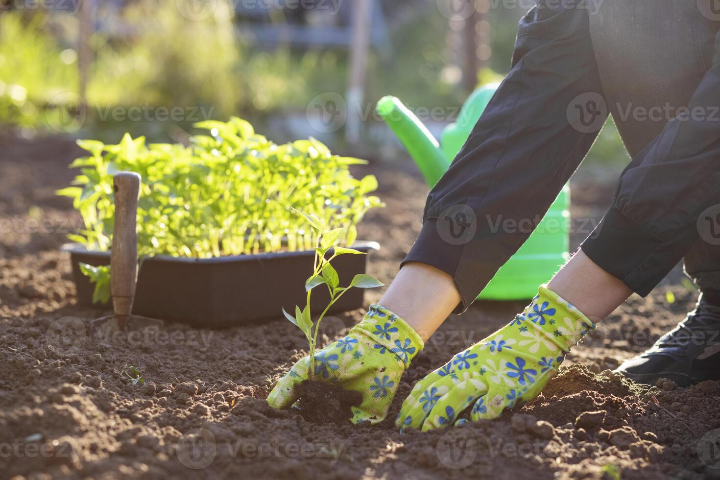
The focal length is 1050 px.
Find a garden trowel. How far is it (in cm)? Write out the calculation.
Position in the image: (123, 263)
Edges: (122, 330), (127, 172)
Size in the image = sqrt((127 - 122)^2 + (330 - 172)^2) = 158 px
True size: about 17.3 cm
Depth = focal length * true size / size in the image = 1050 * 17.3 / 158 = 115.0 cm
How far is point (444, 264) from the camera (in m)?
0.976
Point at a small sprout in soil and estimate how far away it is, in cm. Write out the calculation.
Position in the image: (325, 279)
Edges: (308, 377), (335, 228)
Size in the image = sqrt((335 - 308)^2 + (377 - 228)^2) = 151 px
True size: about 14.6 cm
Depth = focal length * true size / size in the image = 1050 * 14.6 / 151 = 101.5 cm
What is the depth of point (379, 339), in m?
0.970
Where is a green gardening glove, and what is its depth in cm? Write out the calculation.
Position in the image: (499, 366)
Edges: (401, 428), (581, 313)
Size in the image = sqrt((581 - 401)^2 + (428 - 313)^2) = 214 px
True size: about 19.5 cm
Depth = focal length * true size / size in the image = 1050 * 19.5 / 214 = 95.7 cm
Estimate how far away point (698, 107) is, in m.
0.933
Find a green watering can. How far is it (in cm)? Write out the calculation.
Position in the image: (436, 166)
Edges: (395, 97), (550, 276)
Size in the image = sqrt((550 - 395)^2 + (276 - 97)^2) = 237 px
True size: about 31.9 cm
Depth = focal length * true size / size in the image = 1050 * 31.9 / 237 = 141.3 cm
